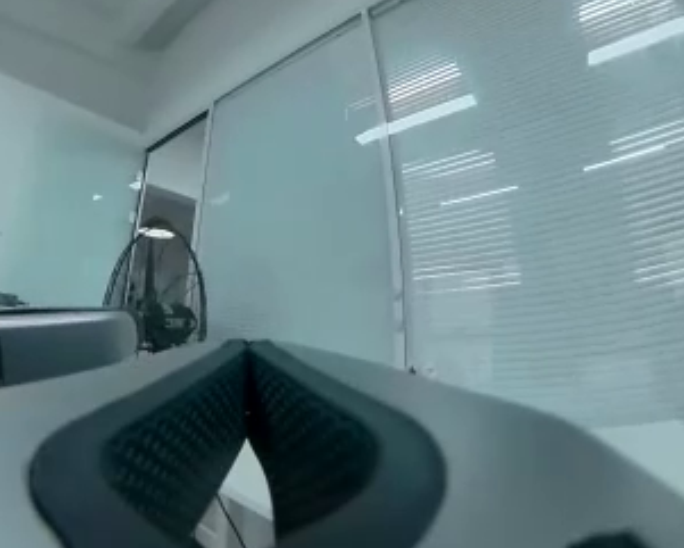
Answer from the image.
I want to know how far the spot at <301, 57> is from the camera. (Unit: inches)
approx. 53.5 inches

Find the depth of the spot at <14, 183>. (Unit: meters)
approx. 1.391 meters

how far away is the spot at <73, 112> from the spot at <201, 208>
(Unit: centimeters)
approx. 130.4 centimeters

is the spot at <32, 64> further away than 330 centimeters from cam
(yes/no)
no

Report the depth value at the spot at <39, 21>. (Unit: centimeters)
approx. 137.4 centimeters

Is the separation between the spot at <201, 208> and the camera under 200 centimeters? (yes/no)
yes

